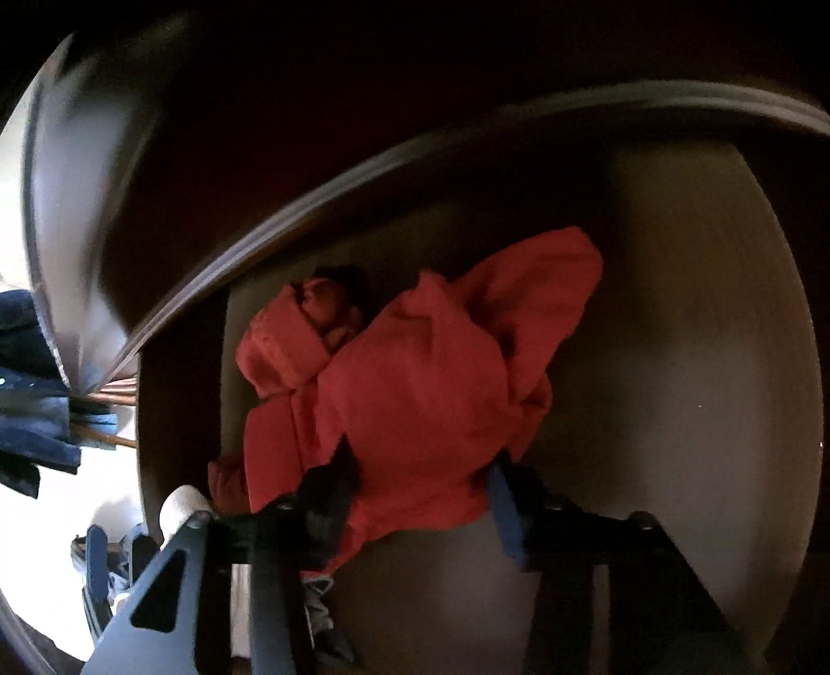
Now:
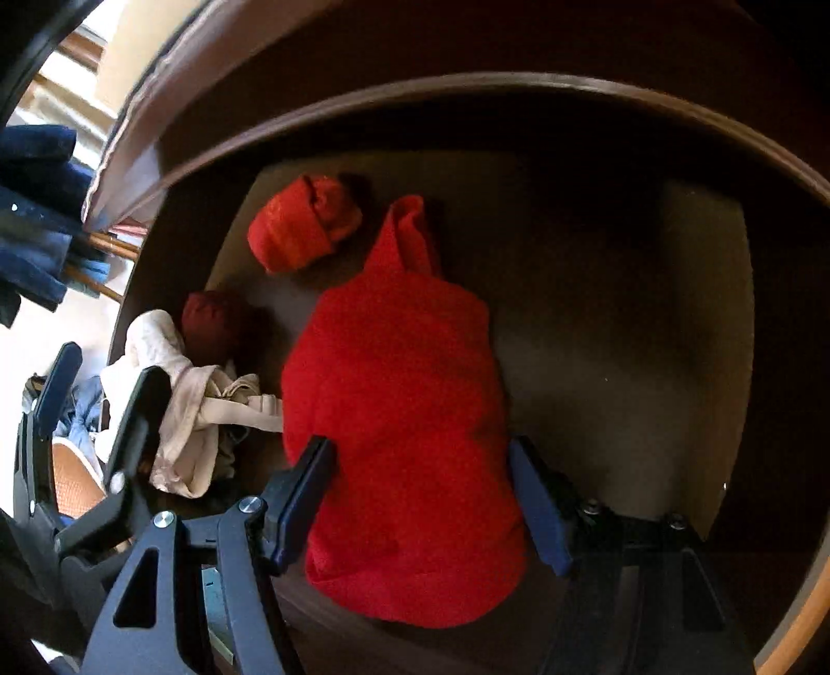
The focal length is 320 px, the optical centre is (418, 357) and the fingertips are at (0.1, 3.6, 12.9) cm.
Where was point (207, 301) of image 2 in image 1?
[230, 474]
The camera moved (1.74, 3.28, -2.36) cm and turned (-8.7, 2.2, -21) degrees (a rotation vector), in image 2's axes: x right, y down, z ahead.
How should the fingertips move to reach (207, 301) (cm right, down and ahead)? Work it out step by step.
In image 1: (230, 474)
Lens distortion: too large to triangulate
Estimated depth ≈ 16.6 cm
Right of the camera ≈ -13.2 cm
Down from the camera ≈ -3.5 cm
Offset = (right, down, depth) - fingertips = (-13.2, -3.5, 16.6) - (0.1, 3.6, 12.9) = (-13.3, -7.1, 3.7) cm
Between the fingers? no
